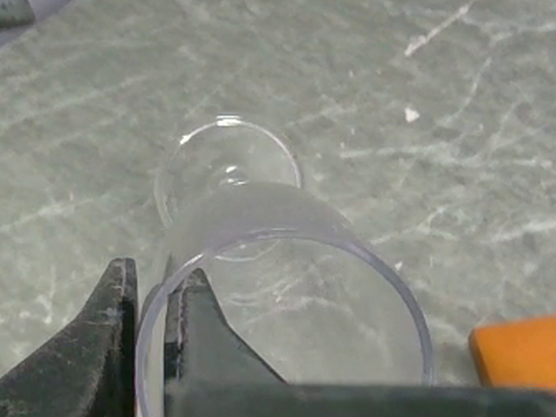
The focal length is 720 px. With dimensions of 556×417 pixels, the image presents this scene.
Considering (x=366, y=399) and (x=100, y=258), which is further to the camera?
(x=100, y=258)

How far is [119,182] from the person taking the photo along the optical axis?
55.5 cm

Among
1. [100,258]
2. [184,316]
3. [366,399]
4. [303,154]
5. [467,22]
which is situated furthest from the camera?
[467,22]

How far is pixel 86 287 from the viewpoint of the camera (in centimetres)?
50.6

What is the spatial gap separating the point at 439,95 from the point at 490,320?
194 millimetres

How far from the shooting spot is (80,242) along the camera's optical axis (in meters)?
0.527

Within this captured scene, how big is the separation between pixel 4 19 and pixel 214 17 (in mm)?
475

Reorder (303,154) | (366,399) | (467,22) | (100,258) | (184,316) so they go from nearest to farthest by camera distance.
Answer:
(366,399), (184,316), (100,258), (303,154), (467,22)

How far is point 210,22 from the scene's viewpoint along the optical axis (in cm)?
64.7

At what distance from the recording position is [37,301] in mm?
500

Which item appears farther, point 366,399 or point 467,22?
point 467,22

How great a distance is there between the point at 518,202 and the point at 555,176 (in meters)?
0.037

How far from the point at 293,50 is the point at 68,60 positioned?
201 mm

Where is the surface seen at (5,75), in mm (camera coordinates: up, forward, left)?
(120, 620, 246)

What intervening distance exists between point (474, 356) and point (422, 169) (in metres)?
0.150

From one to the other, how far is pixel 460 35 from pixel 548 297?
244 millimetres

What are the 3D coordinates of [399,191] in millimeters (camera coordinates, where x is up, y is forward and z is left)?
(13, 544, -87)

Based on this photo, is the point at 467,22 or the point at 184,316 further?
the point at 467,22

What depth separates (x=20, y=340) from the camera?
1.593 feet

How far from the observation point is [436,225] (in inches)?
20.81

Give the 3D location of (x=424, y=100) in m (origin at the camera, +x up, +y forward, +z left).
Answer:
(0.087, 0.591, -0.115)

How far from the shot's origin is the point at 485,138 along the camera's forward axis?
0.569 meters

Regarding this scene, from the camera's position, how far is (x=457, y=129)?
574 mm
